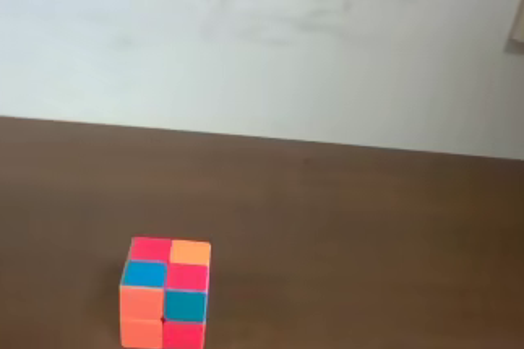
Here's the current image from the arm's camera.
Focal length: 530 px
From the image, the width of the colour cube is estimated at 0.05 meters.
The estimated depth of the colour cube from the camera is 0.31 meters.
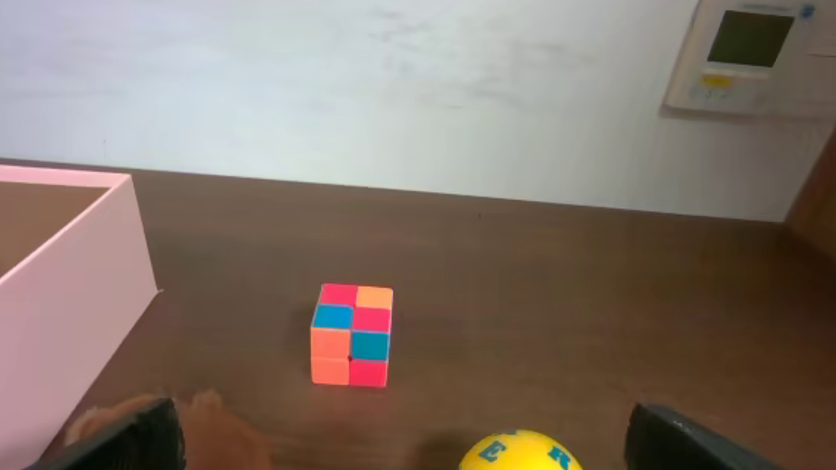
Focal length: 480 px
The estimated depth of the colour cube from the camera is 0.31 meters.
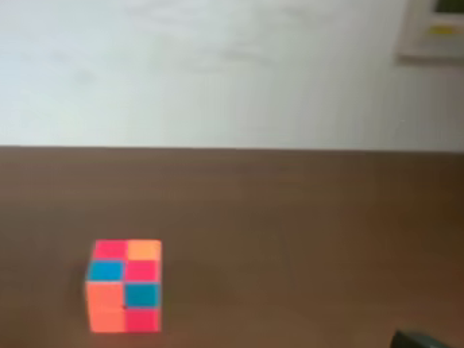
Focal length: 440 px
The estimated depth of the colour cube from the camera is 0.31 meters.
